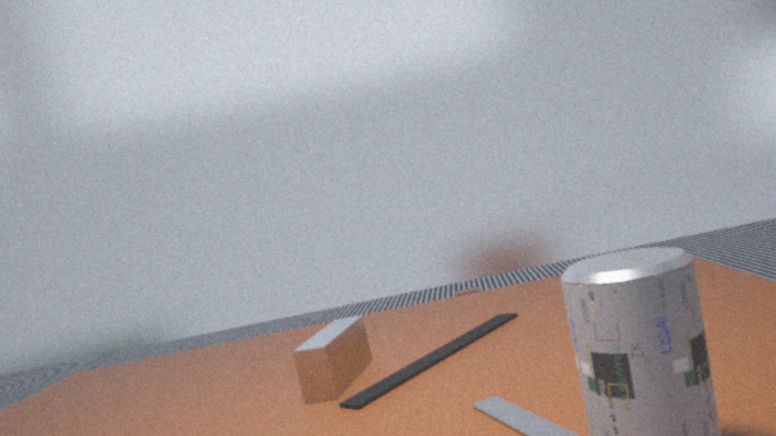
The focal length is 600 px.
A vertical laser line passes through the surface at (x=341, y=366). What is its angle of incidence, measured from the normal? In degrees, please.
About 90 degrees.
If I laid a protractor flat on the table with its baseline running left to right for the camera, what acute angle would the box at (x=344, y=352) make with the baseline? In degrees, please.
About 75 degrees.
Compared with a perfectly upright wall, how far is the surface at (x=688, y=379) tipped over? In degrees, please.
About 0 degrees.
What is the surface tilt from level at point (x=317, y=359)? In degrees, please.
About 90 degrees.
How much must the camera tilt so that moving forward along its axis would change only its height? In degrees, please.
About 88 degrees.
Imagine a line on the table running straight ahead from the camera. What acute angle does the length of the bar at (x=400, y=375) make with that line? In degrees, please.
About 43 degrees.
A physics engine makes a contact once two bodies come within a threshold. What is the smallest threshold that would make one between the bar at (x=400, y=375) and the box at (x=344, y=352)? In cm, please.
About 2.0 cm.
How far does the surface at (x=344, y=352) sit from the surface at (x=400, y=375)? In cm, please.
About 6.4 cm.
